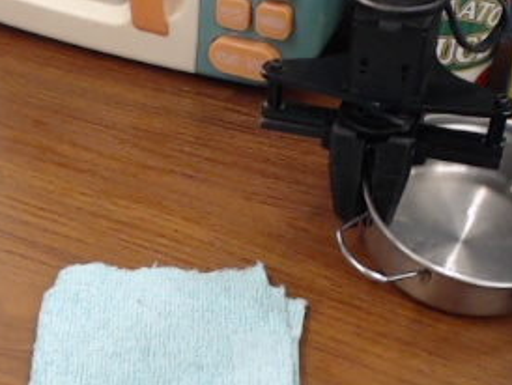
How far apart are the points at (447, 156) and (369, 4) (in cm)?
7.9
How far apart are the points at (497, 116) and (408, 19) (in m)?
0.06
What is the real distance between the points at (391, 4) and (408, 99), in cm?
4.5
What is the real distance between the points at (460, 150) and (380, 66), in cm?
5.1
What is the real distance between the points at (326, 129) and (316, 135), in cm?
0.5
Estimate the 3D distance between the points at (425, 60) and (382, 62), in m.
0.02
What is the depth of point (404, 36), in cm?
43.2
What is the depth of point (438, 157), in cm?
46.9
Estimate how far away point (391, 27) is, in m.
0.43
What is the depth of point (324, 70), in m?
0.47
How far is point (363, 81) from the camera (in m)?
0.45
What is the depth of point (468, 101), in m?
0.45
